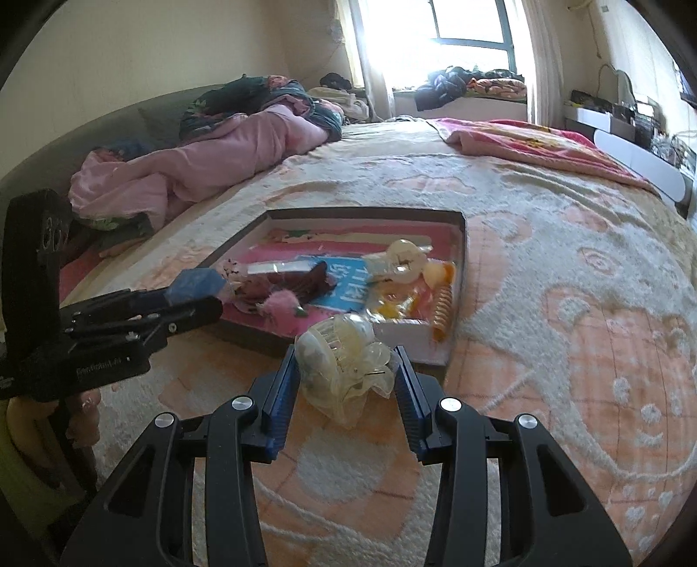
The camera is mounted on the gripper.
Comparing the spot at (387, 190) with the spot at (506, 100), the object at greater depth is the spot at (506, 100).
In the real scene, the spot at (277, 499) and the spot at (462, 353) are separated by 17.1cm, point to point.
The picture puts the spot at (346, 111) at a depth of 185.6cm.
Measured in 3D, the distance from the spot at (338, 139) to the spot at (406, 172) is 73.8cm.
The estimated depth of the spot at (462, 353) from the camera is 19.3cm.
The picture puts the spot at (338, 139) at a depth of 111.6cm.
